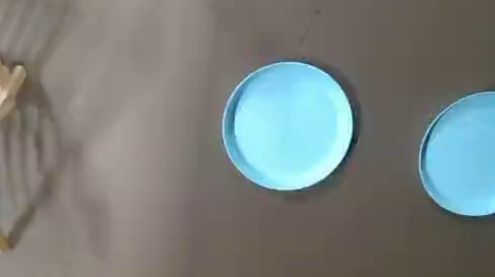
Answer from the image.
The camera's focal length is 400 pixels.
Q1. is the blue plate at column 289, row 114 over 4in wide
A1. Yes

